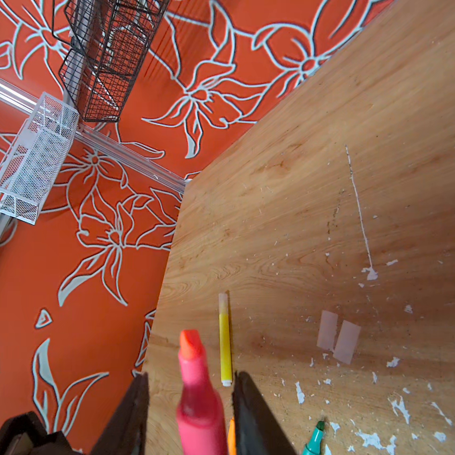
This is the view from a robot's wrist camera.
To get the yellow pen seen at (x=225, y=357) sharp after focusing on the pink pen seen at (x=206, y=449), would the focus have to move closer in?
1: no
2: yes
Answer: 1
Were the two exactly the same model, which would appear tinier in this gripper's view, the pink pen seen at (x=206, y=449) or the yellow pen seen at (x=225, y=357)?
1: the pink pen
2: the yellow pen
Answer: 2
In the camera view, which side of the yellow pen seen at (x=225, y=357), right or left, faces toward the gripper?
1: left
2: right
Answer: 1
